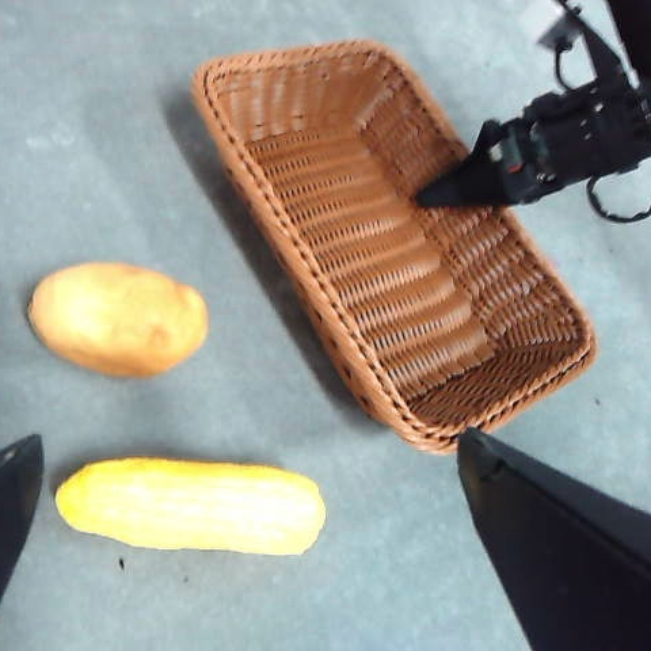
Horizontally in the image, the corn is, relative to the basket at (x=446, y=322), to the left.
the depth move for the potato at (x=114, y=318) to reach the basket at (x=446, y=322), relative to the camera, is farther
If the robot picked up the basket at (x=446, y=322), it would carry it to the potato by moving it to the left in the frame.
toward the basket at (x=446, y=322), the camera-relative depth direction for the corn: farther
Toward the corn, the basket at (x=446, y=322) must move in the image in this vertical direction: down.
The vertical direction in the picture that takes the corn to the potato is up.
